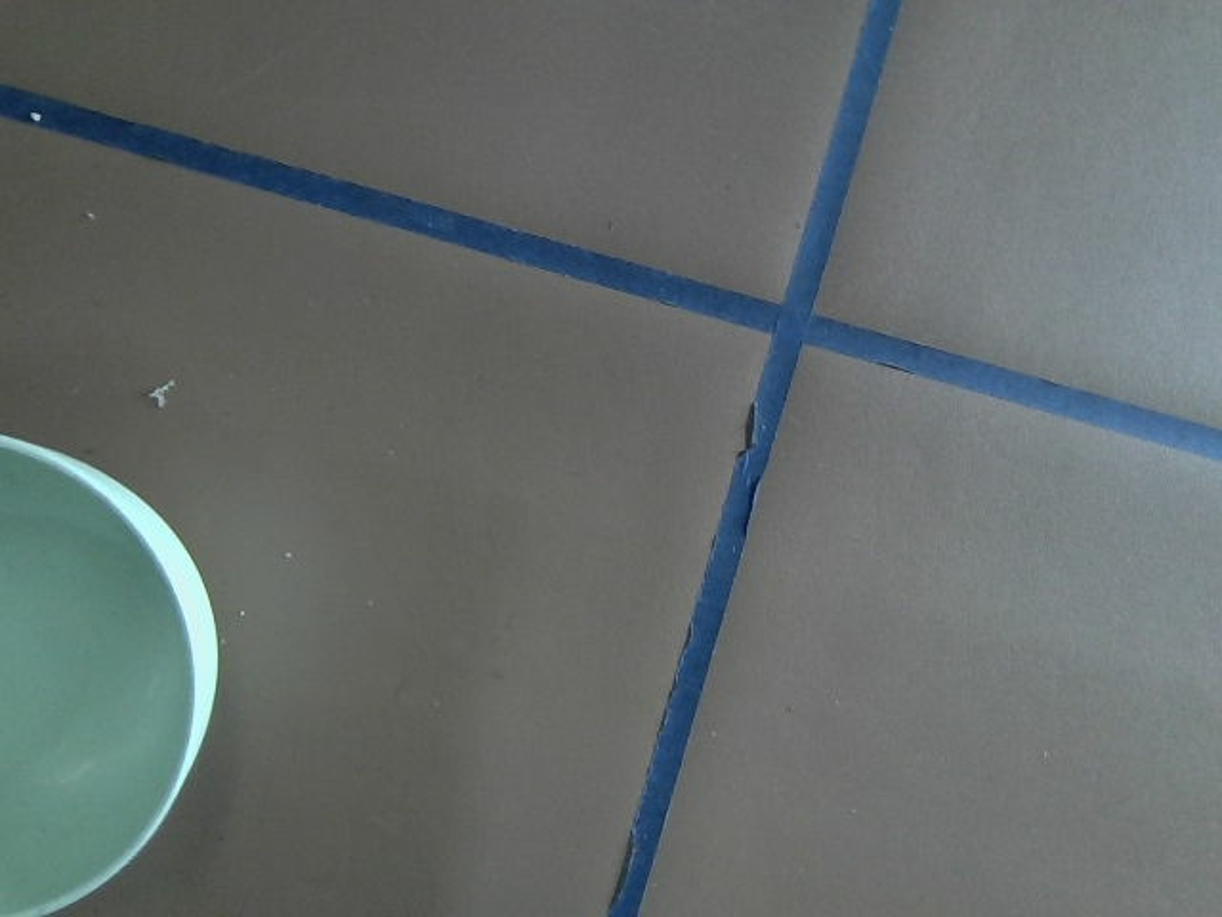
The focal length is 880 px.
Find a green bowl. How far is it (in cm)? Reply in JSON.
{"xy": [107, 631], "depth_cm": 28.0}
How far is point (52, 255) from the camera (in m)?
0.281
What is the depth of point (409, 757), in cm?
29.4
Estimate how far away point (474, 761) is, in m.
0.294
